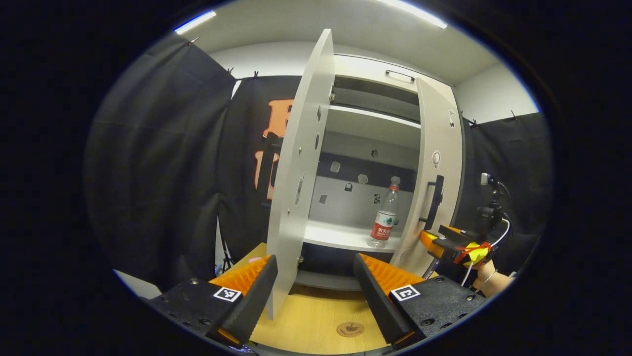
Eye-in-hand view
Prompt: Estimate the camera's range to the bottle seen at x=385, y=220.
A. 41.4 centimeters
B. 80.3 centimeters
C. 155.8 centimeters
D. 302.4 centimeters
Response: A

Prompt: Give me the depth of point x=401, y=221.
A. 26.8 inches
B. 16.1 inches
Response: A

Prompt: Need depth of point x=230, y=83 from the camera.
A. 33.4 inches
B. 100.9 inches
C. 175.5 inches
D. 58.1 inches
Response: A

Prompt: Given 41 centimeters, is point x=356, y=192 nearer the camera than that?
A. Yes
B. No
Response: B

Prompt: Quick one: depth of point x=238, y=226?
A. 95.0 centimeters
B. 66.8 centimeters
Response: A

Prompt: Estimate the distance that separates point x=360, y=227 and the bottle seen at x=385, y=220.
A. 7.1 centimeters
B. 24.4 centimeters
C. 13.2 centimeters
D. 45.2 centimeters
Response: B

